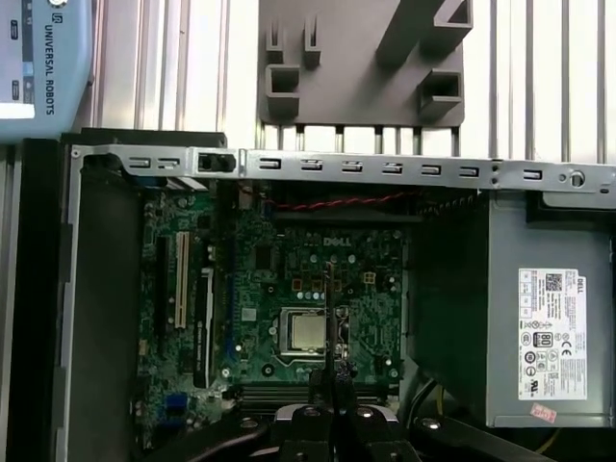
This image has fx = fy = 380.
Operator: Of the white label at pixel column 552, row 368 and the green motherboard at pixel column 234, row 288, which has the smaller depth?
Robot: The white label.
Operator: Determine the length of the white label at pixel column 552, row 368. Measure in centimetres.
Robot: 7.7 cm.
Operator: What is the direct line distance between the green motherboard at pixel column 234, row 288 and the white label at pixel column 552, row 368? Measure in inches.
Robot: 9.9 in.
